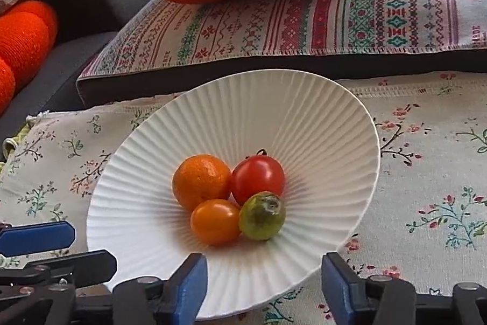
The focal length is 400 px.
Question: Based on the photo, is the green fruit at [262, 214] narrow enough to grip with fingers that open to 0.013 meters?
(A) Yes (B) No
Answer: (B) No

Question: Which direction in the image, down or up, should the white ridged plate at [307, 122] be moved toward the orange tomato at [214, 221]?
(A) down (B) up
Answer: (A) down

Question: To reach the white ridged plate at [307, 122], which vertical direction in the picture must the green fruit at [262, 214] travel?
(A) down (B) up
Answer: (B) up

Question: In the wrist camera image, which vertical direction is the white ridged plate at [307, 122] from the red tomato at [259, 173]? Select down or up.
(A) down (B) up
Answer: (B) up

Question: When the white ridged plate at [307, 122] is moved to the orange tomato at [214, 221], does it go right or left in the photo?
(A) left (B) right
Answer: (A) left

